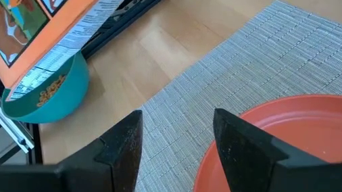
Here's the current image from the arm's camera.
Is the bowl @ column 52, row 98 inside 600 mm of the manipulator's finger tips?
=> yes
